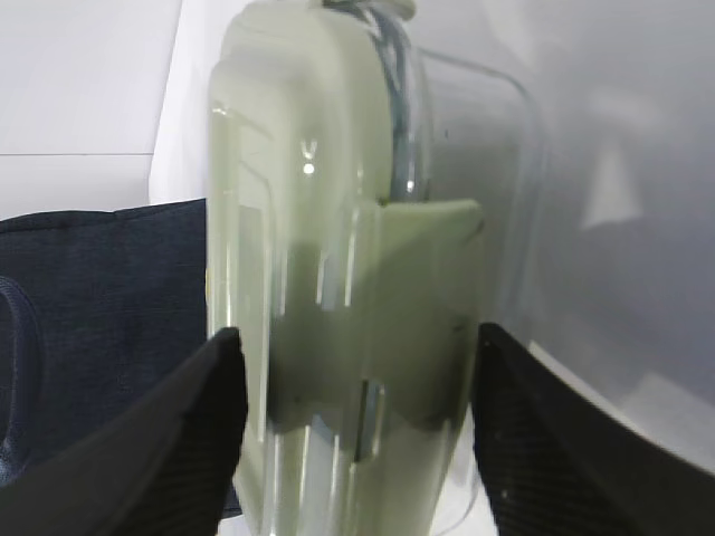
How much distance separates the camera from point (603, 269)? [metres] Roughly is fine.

approximately 0.11 metres

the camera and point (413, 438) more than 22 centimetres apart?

no

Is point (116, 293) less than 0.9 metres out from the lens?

yes

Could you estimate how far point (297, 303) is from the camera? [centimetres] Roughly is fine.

approximately 10 centimetres

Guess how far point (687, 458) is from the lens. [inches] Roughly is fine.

approximately 4 inches

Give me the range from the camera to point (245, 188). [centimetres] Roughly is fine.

approximately 13 centimetres

